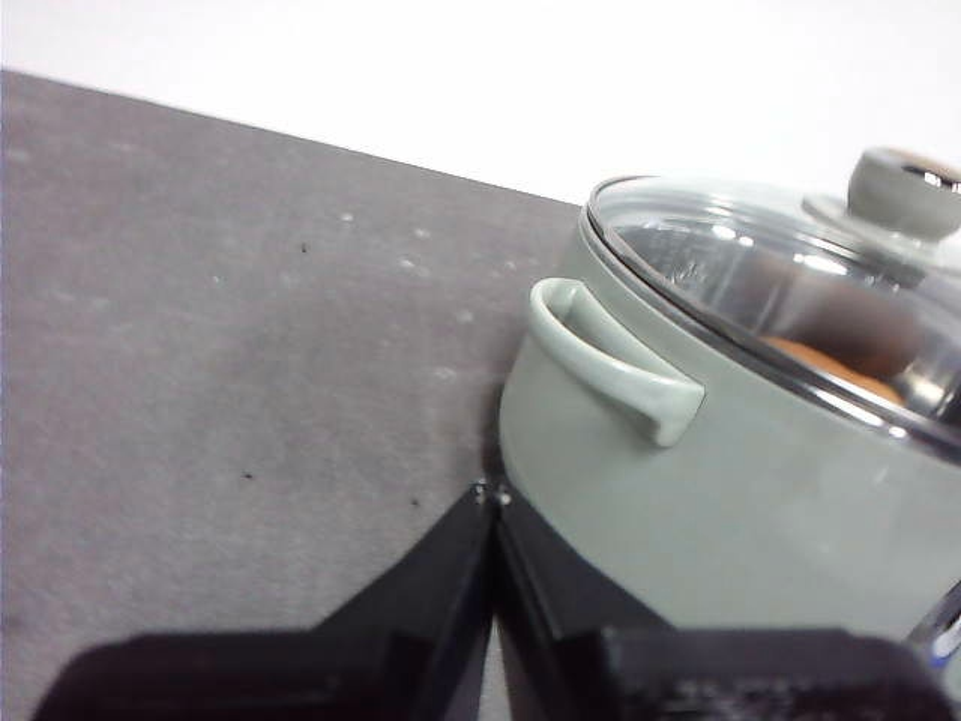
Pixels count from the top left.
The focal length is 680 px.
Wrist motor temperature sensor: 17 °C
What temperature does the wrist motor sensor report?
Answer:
The wrist motor sensor reports a temperature of 17 °C.
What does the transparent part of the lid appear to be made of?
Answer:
Apparently glass.
What's the approach-axis offset to the steamer at (723, 482) from the fingertips?
Answer:
I'd say 3.0 in.
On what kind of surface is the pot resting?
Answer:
The pot is resting on a flat, greyish-brown surface with small specks and marks.
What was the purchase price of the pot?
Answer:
Cannot be determined from the photo.
